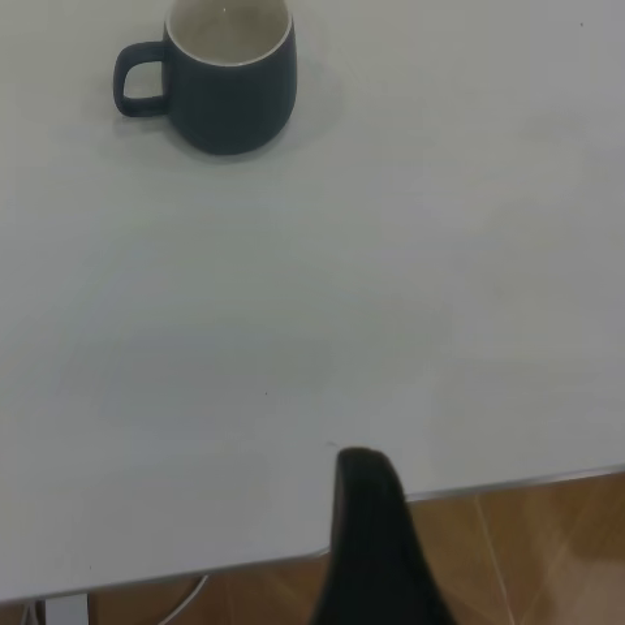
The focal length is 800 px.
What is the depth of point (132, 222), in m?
0.557
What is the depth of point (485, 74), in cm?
60.7
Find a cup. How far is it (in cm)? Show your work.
Pixel: (245, 103)
Opposite edges: (113, 77), (296, 77)
Span in pixels = 296 - 113 = 183 px
Real span ≈ 12.5 cm
Depth = focal length * real span / span in pixels = 800 * 12.5 / 183 = 54.6 cm
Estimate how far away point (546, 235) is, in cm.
54.9
